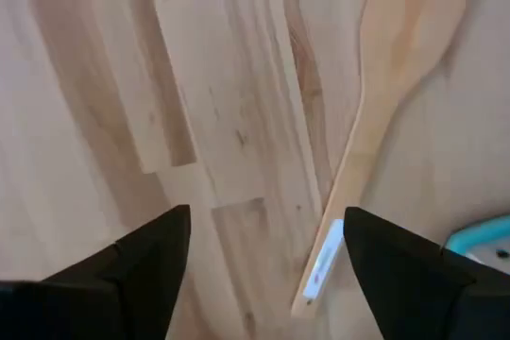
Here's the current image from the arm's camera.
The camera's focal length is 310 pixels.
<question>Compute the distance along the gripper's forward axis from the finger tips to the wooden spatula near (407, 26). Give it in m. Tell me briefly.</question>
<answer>The wooden spatula near (407, 26) is 0.134 meters ahead.</answer>
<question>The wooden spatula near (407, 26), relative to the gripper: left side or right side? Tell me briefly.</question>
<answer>Right for the wooden spatula near (407, 26).</answer>
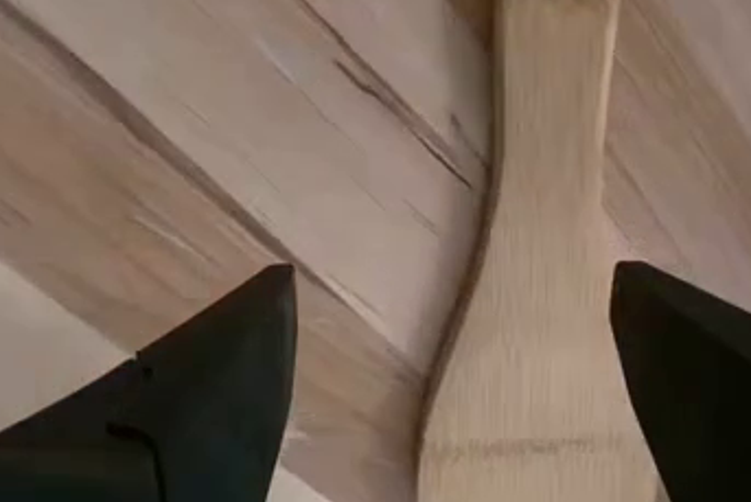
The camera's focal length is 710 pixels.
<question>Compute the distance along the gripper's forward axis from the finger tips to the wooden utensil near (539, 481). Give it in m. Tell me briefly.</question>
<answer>The wooden utensil near (539, 481) is 0.050 meters ahead.</answer>
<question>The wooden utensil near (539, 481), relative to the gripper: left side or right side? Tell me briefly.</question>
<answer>Right for the wooden utensil near (539, 481).</answer>
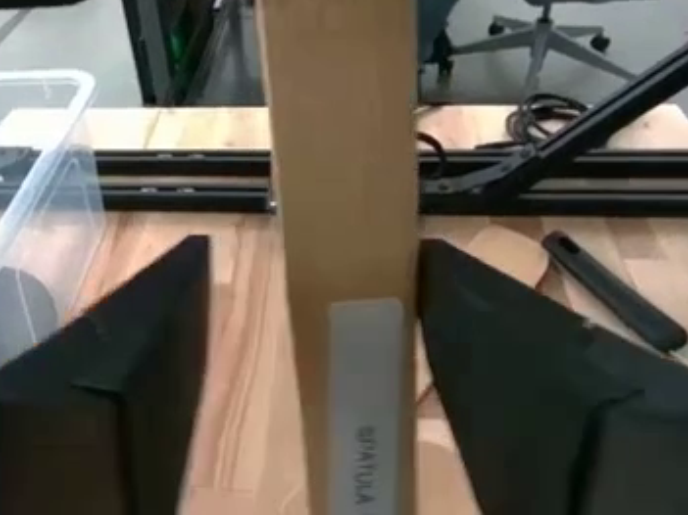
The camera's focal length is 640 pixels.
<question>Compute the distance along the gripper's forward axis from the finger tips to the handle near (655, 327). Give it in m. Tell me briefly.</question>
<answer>The handle near (655, 327) is 0.286 meters ahead.</answer>
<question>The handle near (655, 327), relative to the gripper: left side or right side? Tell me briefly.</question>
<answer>Right for the handle near (655, 327).</answer>
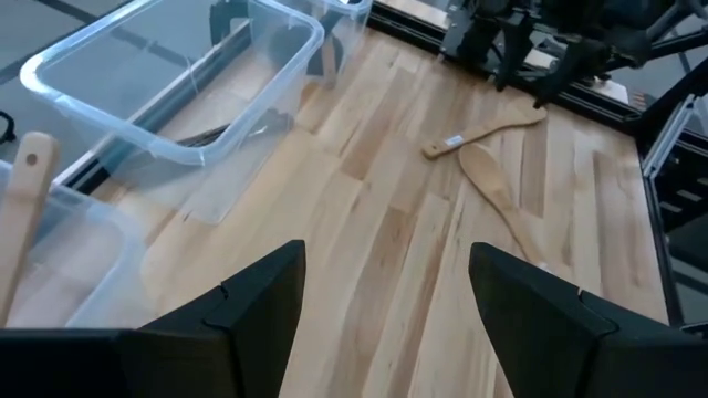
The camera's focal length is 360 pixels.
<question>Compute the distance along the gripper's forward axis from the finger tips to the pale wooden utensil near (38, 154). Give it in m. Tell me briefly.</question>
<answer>The pale wooden utensil near (38, 154) is 0.139 meters ahead.</answer>
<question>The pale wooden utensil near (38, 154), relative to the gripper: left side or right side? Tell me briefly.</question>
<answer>Left for the pale wooden utensil near (38, 154).</answer>
